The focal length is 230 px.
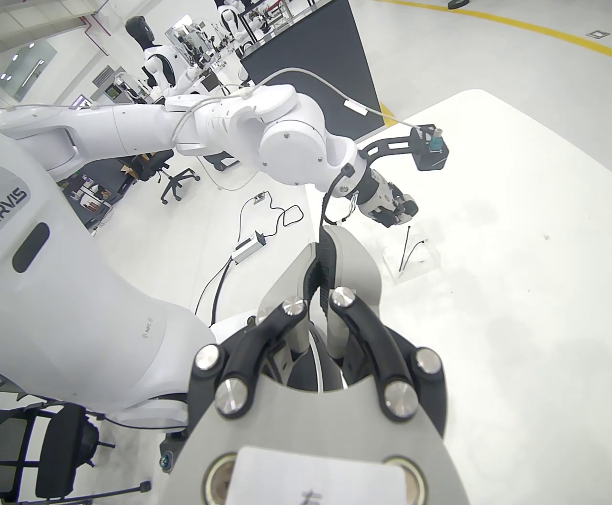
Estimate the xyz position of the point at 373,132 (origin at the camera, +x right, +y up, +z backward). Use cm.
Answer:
(49.9, 91.6, -194.8)

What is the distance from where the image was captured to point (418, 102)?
1893 mm

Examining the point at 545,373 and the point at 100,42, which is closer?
the point at 545,373

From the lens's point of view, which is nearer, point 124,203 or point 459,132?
point 459,132

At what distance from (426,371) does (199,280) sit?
2.07 meters

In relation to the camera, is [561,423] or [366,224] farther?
[366,224]

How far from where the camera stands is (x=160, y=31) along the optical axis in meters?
4.10

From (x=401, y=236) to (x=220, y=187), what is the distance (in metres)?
2.54

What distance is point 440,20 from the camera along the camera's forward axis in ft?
8.45

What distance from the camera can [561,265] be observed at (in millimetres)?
349

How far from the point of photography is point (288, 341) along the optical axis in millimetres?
83

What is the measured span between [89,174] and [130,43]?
8.946 ft

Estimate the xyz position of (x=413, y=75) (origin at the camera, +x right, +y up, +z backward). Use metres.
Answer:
(0.932, 1.575, -2.161)

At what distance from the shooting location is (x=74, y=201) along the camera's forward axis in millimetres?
3743

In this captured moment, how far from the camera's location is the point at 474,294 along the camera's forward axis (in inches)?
15.09

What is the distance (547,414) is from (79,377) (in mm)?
655

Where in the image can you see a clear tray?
[430, 264]

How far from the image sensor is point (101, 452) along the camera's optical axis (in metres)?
1.38
